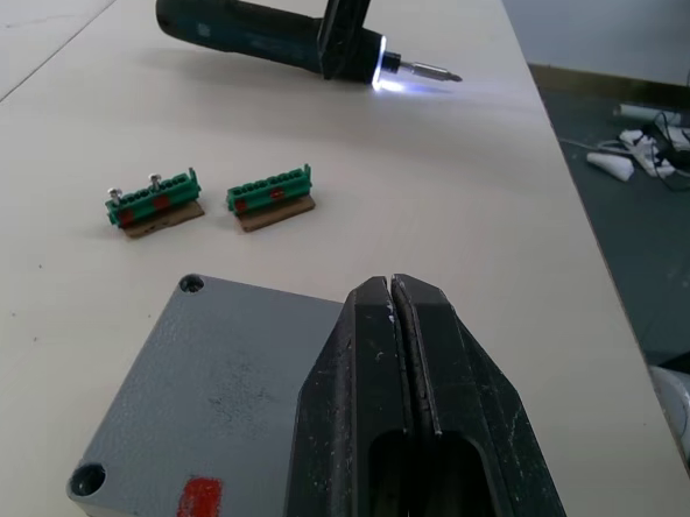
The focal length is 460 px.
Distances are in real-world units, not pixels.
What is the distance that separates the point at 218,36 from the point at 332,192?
0.151 meters

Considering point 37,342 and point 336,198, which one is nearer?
point 37,342

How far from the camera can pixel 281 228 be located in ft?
0.781

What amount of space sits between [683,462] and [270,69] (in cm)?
33.0

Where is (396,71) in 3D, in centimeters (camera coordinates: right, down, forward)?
(3.9, -13.9, 33.8)

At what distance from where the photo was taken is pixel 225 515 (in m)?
0.104

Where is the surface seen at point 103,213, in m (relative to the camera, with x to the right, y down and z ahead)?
(-0.125, -0.023, 0.235)

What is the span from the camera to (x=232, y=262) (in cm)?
22.2

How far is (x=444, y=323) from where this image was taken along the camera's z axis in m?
0.072

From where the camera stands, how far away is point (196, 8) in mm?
306

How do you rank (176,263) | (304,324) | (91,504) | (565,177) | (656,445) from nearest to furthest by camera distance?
(91,504) → (304,324) → (656,445) → (176,263) → (565,177)

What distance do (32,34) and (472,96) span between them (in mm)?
344

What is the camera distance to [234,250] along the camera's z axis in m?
0.227

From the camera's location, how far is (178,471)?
4.32 inches

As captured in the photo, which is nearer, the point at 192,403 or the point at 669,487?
the point at 192,403

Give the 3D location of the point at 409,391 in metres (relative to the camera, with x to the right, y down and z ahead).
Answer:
(0.009, 0.019, 0.064)

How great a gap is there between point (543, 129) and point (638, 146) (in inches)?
56.65

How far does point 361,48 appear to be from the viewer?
0.311 meters

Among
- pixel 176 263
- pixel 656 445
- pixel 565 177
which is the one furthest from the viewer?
pixel 565 177

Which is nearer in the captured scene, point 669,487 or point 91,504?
point 91,504

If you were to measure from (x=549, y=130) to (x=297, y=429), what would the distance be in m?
0.320

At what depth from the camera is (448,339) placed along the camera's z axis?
6.9 cm

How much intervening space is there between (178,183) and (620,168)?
4.917ft
